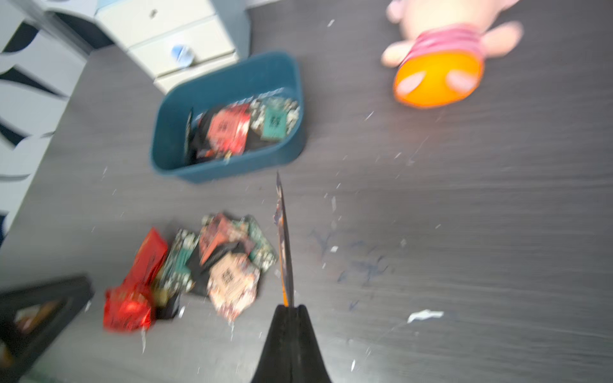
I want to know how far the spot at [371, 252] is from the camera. around 252 mm
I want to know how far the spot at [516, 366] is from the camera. around 191 mm
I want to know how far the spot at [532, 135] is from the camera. around 240 mm
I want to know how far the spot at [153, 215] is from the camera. around 364 mm
